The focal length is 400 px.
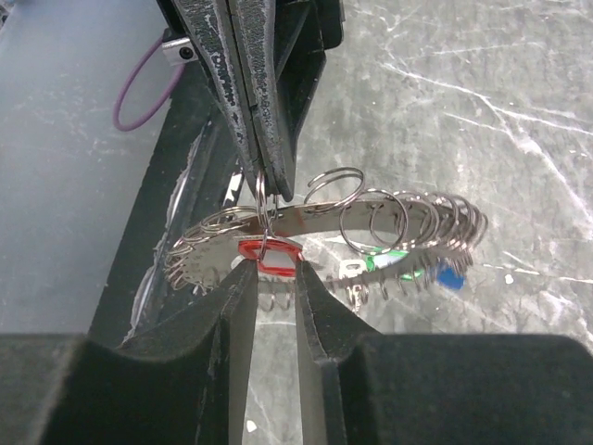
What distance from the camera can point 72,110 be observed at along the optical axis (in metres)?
0.521

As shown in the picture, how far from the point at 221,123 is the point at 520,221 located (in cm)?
31.2

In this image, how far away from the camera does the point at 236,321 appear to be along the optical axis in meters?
0.096

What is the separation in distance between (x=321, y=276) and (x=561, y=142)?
23.8 centimetres

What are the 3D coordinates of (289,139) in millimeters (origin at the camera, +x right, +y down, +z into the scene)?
(-2, -28, 134)

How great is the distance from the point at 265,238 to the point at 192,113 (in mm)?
355

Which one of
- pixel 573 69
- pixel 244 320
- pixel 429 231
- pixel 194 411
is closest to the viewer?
pixel 194 411

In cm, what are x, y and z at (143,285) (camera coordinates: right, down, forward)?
(-15.6, 6.3, 40.4)

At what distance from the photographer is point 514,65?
1.256 ft

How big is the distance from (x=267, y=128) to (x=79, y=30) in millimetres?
609

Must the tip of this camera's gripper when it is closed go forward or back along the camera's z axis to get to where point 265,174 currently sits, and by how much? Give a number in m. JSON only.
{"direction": "back", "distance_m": 0.027}

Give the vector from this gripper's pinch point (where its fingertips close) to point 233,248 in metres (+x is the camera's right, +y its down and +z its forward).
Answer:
(-0.017, -0.007, 0.012)

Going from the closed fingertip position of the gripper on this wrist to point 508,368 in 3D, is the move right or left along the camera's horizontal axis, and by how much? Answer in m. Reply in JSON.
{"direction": "right", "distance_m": 0.025}

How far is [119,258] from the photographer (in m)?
0.422

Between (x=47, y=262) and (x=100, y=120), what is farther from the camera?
(x=100, y=120)

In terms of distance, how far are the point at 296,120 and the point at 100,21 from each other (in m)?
0.567

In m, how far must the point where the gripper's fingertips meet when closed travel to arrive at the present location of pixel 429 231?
0.069

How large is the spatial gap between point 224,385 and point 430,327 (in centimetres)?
28.0

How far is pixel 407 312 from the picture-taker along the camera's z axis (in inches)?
13.19

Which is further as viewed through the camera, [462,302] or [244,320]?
[462,302]

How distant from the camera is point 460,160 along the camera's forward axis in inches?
14.41

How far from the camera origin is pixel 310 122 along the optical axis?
42.1cm

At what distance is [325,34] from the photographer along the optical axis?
166 millimetres

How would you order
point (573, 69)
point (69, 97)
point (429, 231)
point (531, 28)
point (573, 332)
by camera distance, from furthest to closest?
1. point (69, 97)
2. point (531, 28)
3. point (573, 69)
4. point (573, 332)
5. point (429, 231)

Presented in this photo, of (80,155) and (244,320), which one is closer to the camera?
(244,320)

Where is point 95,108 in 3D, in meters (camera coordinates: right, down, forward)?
(-0.260, -0.148, 0.511)

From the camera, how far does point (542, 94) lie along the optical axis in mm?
367
